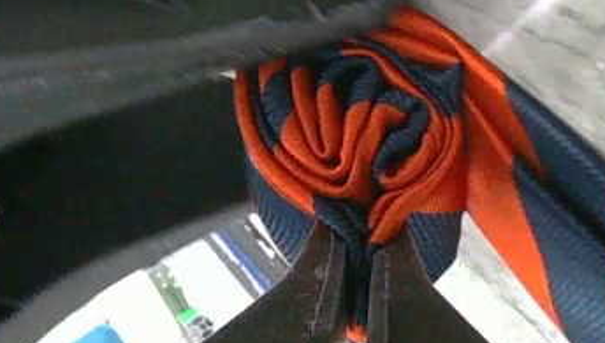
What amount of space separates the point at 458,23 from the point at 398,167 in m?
0.03

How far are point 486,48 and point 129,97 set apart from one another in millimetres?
62

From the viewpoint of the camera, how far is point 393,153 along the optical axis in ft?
0.45

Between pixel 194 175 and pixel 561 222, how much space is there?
0.293ft

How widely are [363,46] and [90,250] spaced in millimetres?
79

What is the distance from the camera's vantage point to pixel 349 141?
0.14 metres

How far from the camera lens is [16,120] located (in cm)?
12.5

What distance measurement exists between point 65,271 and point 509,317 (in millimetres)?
107

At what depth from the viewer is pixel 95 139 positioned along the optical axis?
0.629 ft

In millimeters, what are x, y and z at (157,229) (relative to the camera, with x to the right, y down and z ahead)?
(-32, 13, 180)

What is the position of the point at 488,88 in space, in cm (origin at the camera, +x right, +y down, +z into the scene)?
(3.4, -1.5, 13.4)

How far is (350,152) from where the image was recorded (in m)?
0.14

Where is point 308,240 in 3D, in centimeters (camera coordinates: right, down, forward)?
(0.1, 1.1, 13.0)

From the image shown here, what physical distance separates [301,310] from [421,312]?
0.58 inches

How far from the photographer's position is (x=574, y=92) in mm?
119

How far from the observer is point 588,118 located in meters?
0.12

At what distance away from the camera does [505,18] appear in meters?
0.12

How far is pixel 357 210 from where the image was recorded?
136 mm
